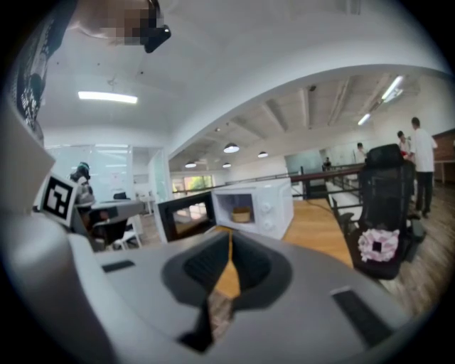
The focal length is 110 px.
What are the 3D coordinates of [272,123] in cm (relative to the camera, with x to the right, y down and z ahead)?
(198.7, -259.1, 454.5)

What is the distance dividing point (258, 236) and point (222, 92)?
220.0cm

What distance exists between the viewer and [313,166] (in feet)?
14.517

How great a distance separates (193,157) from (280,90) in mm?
5540

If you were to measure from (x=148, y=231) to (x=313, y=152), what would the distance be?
707.1cm

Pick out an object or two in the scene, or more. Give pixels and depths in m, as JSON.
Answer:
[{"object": "container", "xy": [242, 213], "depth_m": 0.609}]

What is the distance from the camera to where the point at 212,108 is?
177.3 cm

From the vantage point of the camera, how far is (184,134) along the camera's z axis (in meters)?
2.431

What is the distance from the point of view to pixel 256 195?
1.483 ft

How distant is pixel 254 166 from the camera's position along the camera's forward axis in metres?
5.921

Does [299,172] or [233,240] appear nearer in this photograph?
[233,240]

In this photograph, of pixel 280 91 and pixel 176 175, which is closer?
pixel 280 91

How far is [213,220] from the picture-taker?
658 millimetres

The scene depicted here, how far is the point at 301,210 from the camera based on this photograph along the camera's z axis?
687 mm

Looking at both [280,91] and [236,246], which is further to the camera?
[280,91]

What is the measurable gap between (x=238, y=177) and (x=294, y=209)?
5.665 m

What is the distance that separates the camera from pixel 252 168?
5995 millimetres

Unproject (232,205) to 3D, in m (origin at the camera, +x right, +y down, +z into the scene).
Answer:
(0.011, 0.202, 0.761)
